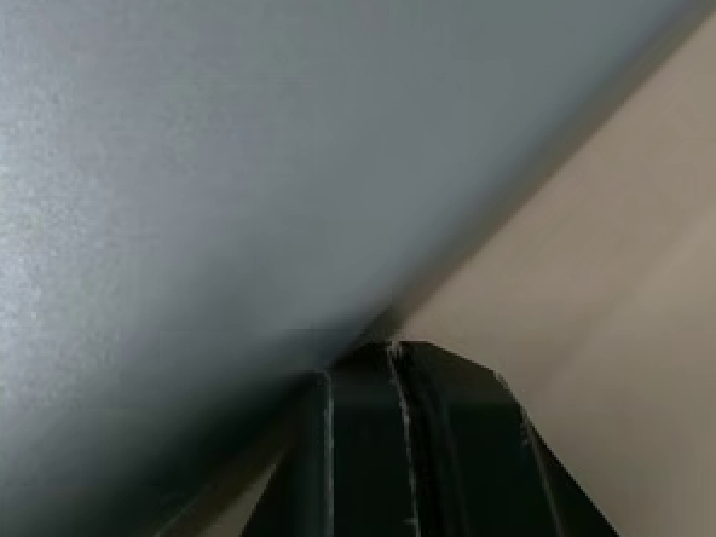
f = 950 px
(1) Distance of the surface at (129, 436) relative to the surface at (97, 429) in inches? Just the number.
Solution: 0.1
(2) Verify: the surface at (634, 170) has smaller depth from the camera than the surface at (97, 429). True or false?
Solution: False.
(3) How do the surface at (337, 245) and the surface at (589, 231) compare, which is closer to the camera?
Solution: surface at (337, 245)
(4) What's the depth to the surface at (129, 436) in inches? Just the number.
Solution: 3.1
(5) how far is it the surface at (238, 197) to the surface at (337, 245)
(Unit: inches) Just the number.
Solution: 0.4
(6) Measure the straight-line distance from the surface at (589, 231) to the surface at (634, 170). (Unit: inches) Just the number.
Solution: 0.4
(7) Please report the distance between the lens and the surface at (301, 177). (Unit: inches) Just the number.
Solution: 3.4
